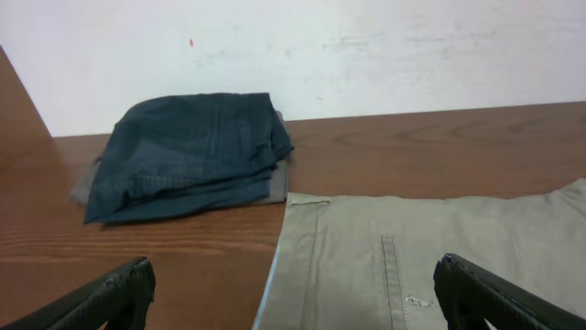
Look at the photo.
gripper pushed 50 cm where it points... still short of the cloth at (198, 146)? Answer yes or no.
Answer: No
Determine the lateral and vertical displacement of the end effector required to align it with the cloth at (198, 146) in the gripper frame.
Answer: Left by 139 mm, then down by 92 mm
